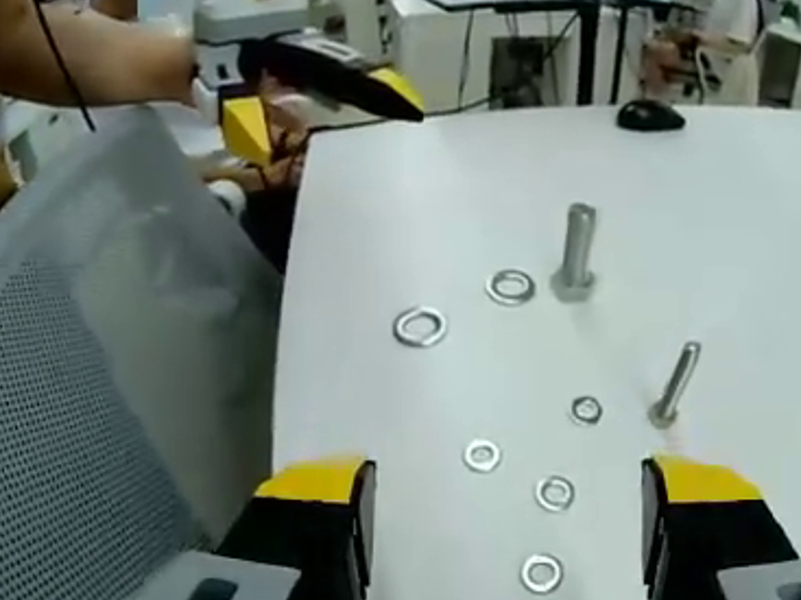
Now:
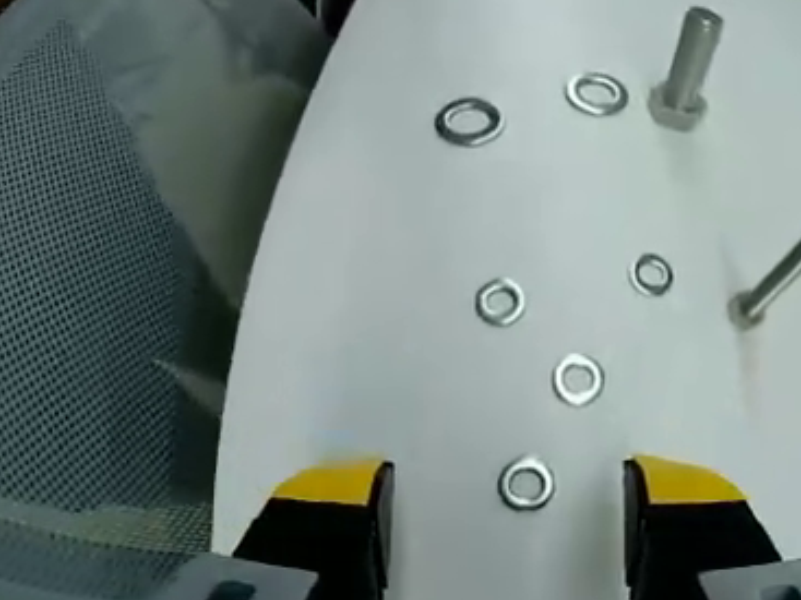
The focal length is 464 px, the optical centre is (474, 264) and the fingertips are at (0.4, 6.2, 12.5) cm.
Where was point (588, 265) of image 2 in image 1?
[537, 414]
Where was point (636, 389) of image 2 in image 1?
[598, 490]
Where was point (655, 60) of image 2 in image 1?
[550, 251]
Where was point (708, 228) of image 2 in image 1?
[619, 366]
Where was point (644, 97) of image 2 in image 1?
[547, 282]
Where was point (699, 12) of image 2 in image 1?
[578, 207]
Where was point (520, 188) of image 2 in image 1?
[471, 370]
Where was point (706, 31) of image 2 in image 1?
[585, 222]
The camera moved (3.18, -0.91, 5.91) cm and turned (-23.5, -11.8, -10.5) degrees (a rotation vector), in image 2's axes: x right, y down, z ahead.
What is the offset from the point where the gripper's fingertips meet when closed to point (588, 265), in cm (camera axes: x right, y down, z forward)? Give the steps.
In image 1: (537, 414)
Lens distortion: small
Corrected for the turn = (537, 414) rotated by (23.5, 11.8, 10.5) degrees = (622, 239)
Shift in x = 622 − 588 = 34 px
Pixels from centre = 622 − 474 = 148 px
Depth = (focal length × move right − pixels from centre × move ahead) ÷ shift = (464 × 3.18 − 148 × 5.91) ÷ 34 = (1475.52 − 874.68) ÷ 34 = 600.84 ÷ 34 = 17.7 cm
Right of the camera = (x − centre x) × depth ÷ focal length = (588 − 474) × 17.7 ÷ 464 = 4.3 cm
Down from the camera = (y − centre y) × depth ÷ focal length = (265 − 264) × 17.7 ÷ 464 = 0.0 cm
From the fingertips = (right, down, depth) − fingertips = (4.3, 0.0, 17.7) − (0.4, 6.2, 12.5) = (3.9, -6.2, 5.2) cm
Between the fingers? no
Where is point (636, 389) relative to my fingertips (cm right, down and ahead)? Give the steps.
In image 1: (598, 490)
Lens distortion: too large to triangulate
Depth by eye ≈ 15.7 cm
Right of the camera ≈ 5.9 cm
Down from the camera ≈ 4.6 cm
From the fingertips = (right, down, depth) − fingertips = (5.9, 4.6, 15.7) − (0.4, 6.2, 12.5) = (5.5, -1.6, 3.2) cm
Between the fingers? no
